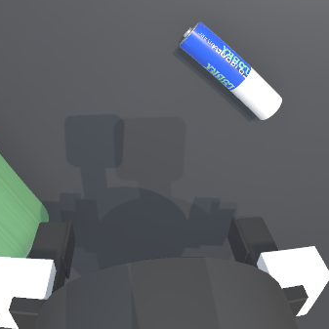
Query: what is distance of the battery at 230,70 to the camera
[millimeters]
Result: about 122 mm
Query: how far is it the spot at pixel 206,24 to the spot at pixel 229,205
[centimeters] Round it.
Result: about 10 cm
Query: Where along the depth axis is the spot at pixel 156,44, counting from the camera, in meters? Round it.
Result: about 0.13 m
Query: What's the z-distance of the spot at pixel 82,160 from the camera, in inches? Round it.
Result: about 7 in
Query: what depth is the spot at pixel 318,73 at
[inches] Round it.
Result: about 5 in
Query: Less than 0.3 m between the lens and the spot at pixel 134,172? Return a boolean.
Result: true
